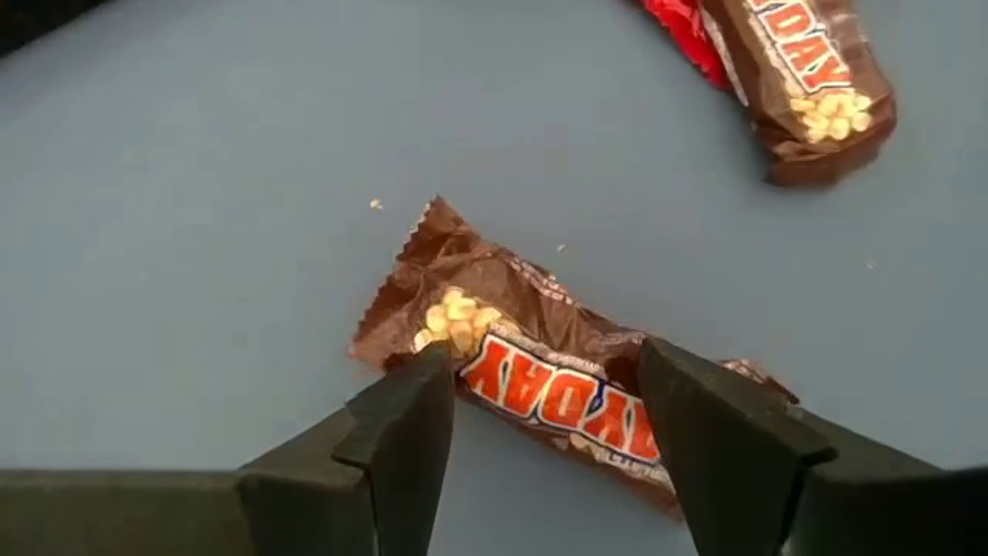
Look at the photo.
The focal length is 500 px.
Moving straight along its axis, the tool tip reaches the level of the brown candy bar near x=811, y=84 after 0.05m.
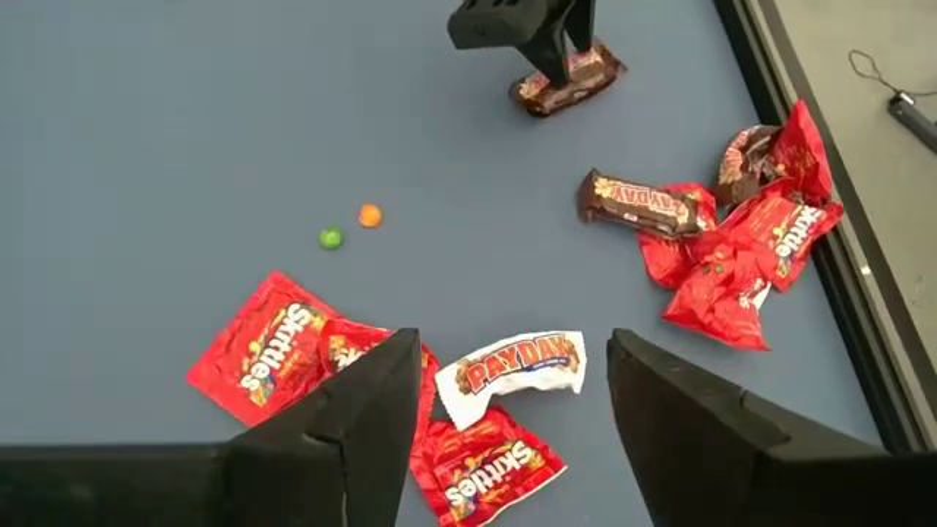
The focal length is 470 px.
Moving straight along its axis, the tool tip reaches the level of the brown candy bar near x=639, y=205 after 0.25m.
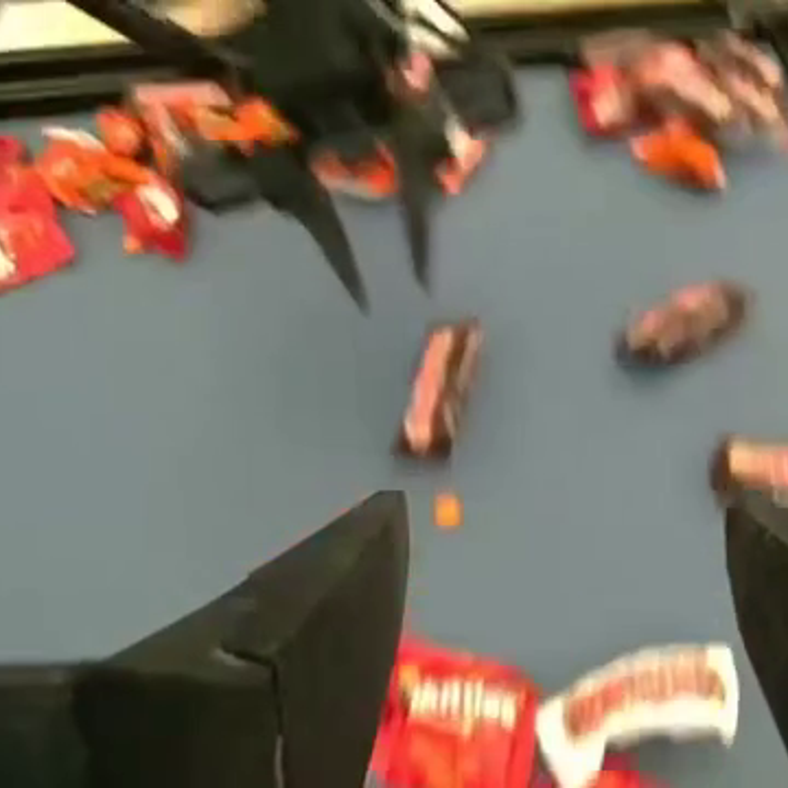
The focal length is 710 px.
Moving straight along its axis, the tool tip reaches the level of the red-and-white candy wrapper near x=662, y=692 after 0.16m.
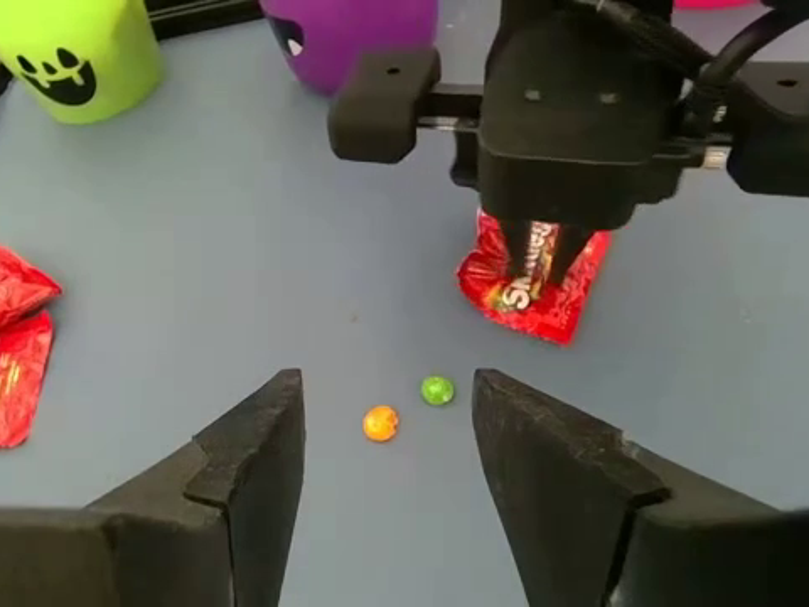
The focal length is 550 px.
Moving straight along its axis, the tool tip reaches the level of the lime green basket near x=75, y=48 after 0.35m.
